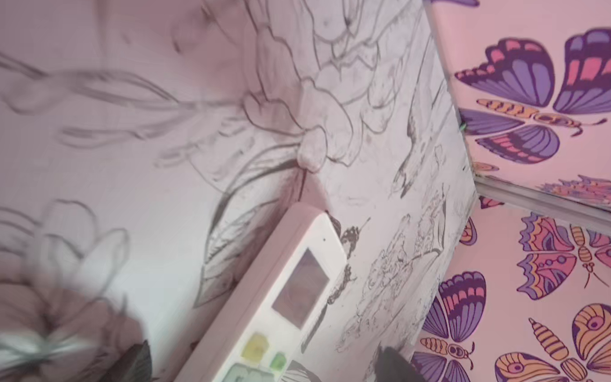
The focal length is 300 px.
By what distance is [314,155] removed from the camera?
0.14m

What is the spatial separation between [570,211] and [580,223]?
28 millimetres

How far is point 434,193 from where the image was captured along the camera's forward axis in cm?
36.1

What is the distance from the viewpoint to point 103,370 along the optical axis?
8.2 cm

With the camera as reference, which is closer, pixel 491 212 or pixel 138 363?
pixel 138 363

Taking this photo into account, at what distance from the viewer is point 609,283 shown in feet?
2.09

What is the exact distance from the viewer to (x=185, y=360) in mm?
111

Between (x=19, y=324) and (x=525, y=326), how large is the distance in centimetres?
82.1

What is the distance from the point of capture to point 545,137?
0.41 m

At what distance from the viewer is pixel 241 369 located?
0.12 meters

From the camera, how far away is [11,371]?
0.06 metres

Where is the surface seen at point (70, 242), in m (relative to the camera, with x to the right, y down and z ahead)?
(-0.055, 0.011, 0.064)

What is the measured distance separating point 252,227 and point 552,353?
2.523ft

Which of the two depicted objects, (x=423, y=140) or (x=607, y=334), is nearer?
(x=423, y=140)

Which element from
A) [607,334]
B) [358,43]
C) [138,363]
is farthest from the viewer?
[607,334]

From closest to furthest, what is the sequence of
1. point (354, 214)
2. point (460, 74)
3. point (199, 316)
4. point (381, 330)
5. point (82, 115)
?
point (82, 115), point (199, 316), point (354, 214), point (460, 74), point (381, 330)

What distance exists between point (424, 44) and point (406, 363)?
177mm

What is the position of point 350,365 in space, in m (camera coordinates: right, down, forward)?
(0.042, 0.166, 0.320)

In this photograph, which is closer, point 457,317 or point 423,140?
point 423,140

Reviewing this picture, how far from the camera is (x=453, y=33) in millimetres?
263

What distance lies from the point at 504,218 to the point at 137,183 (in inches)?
31.63

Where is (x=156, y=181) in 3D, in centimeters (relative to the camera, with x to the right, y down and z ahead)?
(-4.1, -0.2, 7.7)

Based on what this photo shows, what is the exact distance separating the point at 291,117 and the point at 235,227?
4.4 cm
